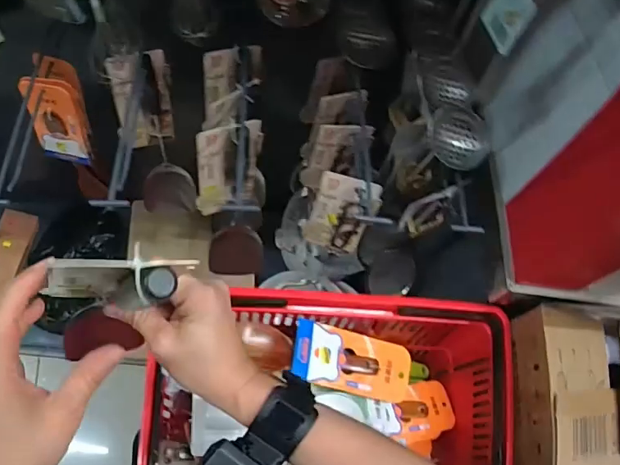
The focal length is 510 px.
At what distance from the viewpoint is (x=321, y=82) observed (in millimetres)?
663

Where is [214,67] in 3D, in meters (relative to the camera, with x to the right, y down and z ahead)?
(-0.113, -0.216, 0.627)

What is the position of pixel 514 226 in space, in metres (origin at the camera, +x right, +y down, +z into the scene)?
(0.257, -0.016, 0.594)

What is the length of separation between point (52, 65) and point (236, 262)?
0.43 meters

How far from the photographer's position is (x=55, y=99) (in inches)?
22.68

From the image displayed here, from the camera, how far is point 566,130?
502mm

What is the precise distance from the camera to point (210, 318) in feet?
1.07

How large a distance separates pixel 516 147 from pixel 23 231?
42.60 inches

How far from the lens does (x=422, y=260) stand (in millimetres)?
821

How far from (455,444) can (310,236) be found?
1.211ft

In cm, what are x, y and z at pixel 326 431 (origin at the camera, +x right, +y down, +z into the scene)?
(1.5, 12.9, 31.7)

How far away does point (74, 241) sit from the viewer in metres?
1.08

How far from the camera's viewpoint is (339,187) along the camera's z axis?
22.08 inches

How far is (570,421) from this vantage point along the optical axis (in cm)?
52.2

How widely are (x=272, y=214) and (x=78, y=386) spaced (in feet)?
2.83

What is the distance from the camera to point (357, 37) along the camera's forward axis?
0.58 m
